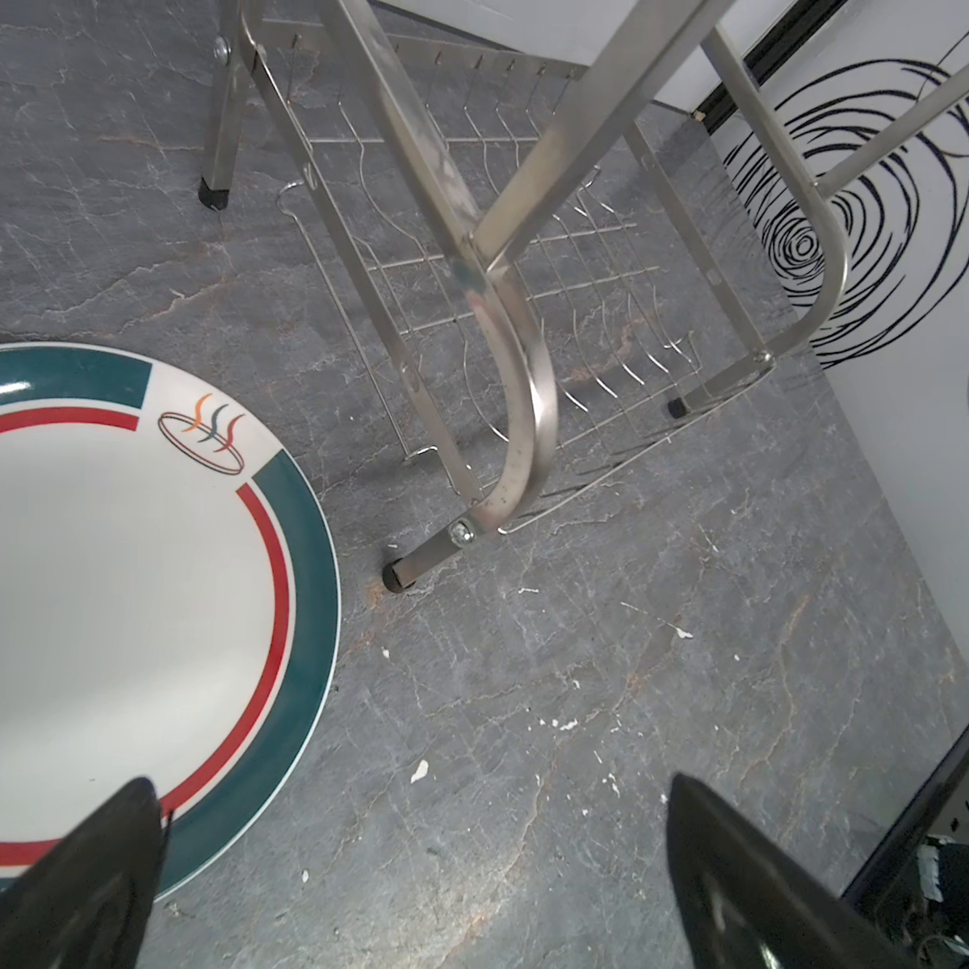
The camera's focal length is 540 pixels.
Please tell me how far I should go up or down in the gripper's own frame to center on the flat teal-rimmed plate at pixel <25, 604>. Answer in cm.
4 cm down
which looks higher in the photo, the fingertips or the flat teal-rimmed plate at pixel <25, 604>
the flat teal-rimmed plate at pixel <25, 604>
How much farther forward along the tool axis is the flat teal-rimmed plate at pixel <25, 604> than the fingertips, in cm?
roughly 11 cm
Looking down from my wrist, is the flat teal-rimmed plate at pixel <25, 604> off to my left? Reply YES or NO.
YES
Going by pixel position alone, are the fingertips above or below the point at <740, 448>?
below
